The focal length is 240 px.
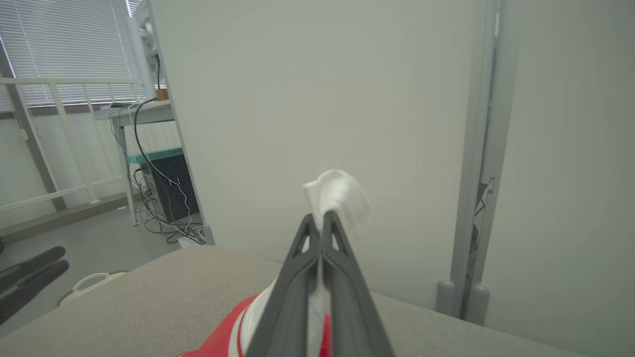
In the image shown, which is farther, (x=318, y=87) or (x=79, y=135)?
(x=79, y=135)

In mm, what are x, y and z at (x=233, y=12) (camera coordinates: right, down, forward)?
(-235, -522, 680)

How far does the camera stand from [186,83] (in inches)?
34.07

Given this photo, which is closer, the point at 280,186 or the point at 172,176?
the point at 280,186

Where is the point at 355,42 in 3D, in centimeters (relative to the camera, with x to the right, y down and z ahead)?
(8.6, -34.3, 53.8)

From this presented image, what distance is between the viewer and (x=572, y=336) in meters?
0.472

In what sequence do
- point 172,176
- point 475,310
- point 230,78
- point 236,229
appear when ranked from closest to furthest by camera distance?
point 475,310 < point 230,78 < point 236,229 < point 172,176

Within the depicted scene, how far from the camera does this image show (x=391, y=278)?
66.2cm

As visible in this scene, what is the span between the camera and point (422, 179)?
1.793 feet

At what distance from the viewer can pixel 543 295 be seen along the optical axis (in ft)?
1.587

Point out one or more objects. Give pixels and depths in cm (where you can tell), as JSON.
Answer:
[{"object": "dark box", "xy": [168, 183], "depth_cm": 166.4}, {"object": "pale wall", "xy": [323, 89], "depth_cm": 61.2}, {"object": "white cloth", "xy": [340, 196]}, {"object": "grey metal post", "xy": [476, 148], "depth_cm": 47.7}]

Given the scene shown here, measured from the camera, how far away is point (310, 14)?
1.866 feet

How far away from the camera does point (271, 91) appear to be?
0.696 m

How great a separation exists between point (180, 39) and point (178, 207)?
1210 millimetres

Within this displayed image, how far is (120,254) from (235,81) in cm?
139.6

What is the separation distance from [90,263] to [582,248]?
206.4 centimetres

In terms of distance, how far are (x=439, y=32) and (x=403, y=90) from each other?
11.5cm

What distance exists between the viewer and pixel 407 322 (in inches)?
13.03
